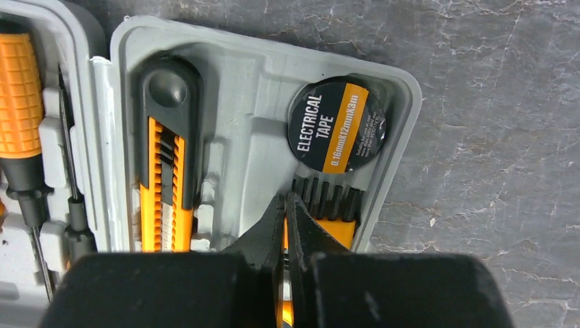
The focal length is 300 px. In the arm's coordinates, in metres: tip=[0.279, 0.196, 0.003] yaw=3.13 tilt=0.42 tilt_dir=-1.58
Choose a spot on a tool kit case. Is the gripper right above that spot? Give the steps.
Tool kit case: pixel (250, 78)
Spot straight below the gripper: (286, 186)
Offset right in the image ≈ -0.015 m
Offset up in the image ≈ 0.059 m
Image right, in the arm's axes = (cos(yaw), sin(yaw)) = (cos(3.13), sin(3.13)) = (-1.000, 0.012)
Image up, in the arm's axes = (-sin(yaw), cos(yaw)) = (-0.012, -1.000)
Move = offset right · image right + offset up · image up = -0.015 · (-1.000, 0.012) + 0.059 · (-0.012, -1.000) = (0.014, -0.059) m
Target = tip + move = (0.279, 0.196) + (0.014, -0.059) = (0.293, 0.137) m
Distance to move = √(0.014² + (-0.059)²) = 0.061 m
Lined up (within 0.02 m)? 0.061 ≥ 0.02, so no
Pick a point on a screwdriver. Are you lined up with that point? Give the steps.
Screwdriver: pixel (20, 99)
Spot straight below the gripper: (286, 186)
Offset right in the image ≈ -0.109 m
Offset up in the image ≈ 0.053 m
Image right, in the arm's axes = (cos(yaw), sin(yaw)) = (cos(3.13), sin(3.13)) = (-1.000, 0.012)
Image up, in the arm's axes = (-sin(yaw), cos(yaw)) = (-0.012, -1.000)
Move = offset right · image right + offset up · image up = -0.109 · (-1.000, 0.012) + 0.053 · (-0.012, -1.000) = (0.108, -0.054) m
Target = tip + move = (0.279, 0.196) + (0.108, -0.054) = (0.387, 0.142) m
Distance to move = √(0.108² + (-0.054)²) = 0.121 m
Lined up (within 0.02 m)? 0.121 ≥ 0.02, so no
